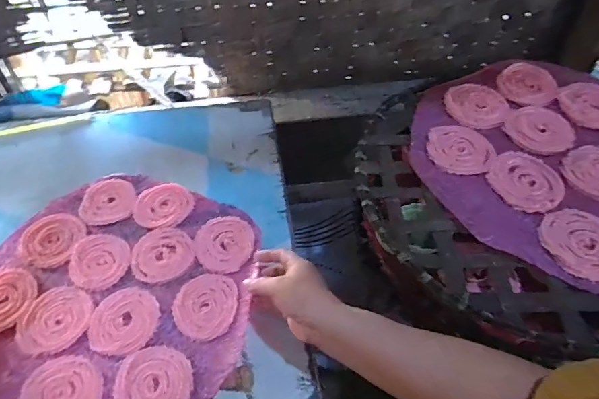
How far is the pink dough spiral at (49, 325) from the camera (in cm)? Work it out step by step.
Edge pixels: (81, 289), (26, 354)
True size ≈ 9.9 cm
Size in pixels = √((81 − 26)² + (354 − 289)²) = 85 px
Focal length ≈ 420 px
Depth = focal length × true size ÷ size in pixels = 420 × 9.9 ÷ 85 = 48.9 cm
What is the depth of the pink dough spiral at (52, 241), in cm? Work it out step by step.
Edge pixels: (21, 235), (86, 235)
True size ≈ 8.7 cm
Size in pixels = 86 − 21 = 65 px
Depth = focal length × true size ÷ size in pixels = 420 × 8.7 ÷ 65 = 56.2 cm
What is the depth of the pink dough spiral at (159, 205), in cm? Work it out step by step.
Edge pixels: (133, 206), (194, 206)
True size ≈ 8.4 cm
Size in pixels = 194 − 133 = 61 px
Depth = focal length × true size ÷ size in pixels = 420 × 8.4 ÷ 61 = 57.8 cm
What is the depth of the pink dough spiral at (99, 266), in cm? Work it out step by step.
Edge pixels: (68, 262), (130, 262)
True size ≈ 7.9 cm
Size in pixels = 130 − 68 = 62 px
Depth = focal length × true size ÷ size in pixels = 420 × 7.9 ÷ 62 = 53.5 cm
